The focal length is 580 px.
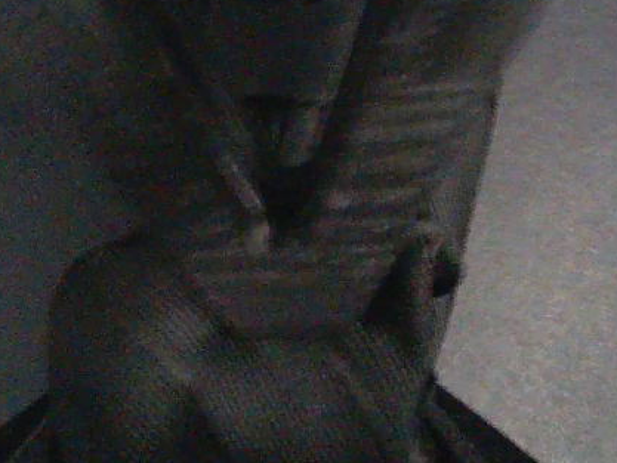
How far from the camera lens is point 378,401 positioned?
70 mm

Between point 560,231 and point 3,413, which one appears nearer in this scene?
point 3,413

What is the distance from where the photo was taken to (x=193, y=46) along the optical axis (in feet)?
0.195

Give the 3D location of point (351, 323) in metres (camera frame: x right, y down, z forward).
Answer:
(0.005, 0.011, 0.070)

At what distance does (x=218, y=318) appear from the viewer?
6.8cm

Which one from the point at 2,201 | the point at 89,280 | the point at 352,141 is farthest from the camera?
the point at 2,201

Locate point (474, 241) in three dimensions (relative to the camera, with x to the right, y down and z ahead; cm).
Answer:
(2.8, 0.2, 10.2)

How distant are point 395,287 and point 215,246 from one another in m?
0.022

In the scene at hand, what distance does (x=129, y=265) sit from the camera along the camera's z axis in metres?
0.070

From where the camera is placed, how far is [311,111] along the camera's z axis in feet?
0.309

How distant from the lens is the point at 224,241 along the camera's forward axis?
60mm

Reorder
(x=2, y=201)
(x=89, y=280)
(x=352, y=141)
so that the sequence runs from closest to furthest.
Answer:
1. (x=352, y=141)
2. (x=89, y=280)
3. (x=2, y=201)

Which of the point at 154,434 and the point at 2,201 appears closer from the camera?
the point at 154,434

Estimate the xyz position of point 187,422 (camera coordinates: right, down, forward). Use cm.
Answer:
(-1.4, 2.3, 6.8)

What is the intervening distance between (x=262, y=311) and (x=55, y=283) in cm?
5.0

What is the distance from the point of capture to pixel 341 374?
6.9 centimetres

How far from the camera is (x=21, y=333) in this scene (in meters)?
0.097

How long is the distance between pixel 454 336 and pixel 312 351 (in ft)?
0.132

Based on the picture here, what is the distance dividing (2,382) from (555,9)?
11.6 centimetres

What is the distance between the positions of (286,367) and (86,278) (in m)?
0.027

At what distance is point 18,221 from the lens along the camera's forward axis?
0.097 m

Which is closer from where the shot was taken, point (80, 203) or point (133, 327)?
point (133, 327)
